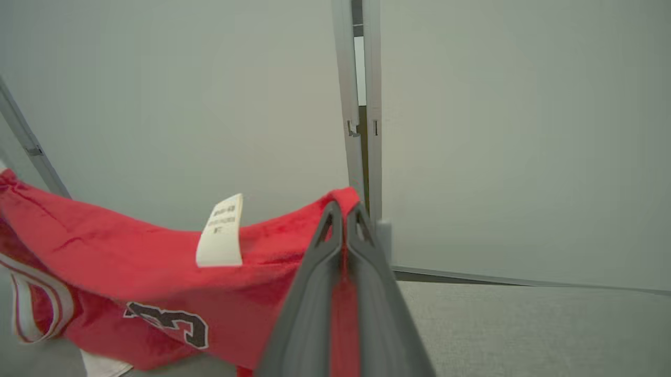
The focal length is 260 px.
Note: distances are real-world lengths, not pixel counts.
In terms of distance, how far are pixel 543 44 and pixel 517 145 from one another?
188 mm

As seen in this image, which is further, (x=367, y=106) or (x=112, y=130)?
(x=112, y=130)

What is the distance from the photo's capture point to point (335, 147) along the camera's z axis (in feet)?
1.998

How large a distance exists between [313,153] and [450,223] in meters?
0.378

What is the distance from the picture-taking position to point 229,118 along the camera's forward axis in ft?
2.017

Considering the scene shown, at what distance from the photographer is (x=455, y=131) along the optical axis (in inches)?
21.23

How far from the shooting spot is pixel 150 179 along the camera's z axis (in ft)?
2.393

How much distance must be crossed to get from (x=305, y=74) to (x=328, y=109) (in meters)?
0.087

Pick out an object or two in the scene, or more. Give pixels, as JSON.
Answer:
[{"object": "white label", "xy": [220, 237]}]

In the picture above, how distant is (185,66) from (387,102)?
460mm

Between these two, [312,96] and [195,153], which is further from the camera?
[195,153]

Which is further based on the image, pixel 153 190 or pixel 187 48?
pixel 153 190

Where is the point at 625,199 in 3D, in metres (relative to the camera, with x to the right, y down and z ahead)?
(0.624, 0.024, 0.530)

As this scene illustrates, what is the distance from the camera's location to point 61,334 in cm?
30.6

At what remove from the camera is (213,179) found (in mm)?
698

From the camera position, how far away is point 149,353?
27.4 cm

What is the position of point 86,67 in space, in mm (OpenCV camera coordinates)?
(-613, -299, 608)

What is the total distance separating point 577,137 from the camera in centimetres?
49.8
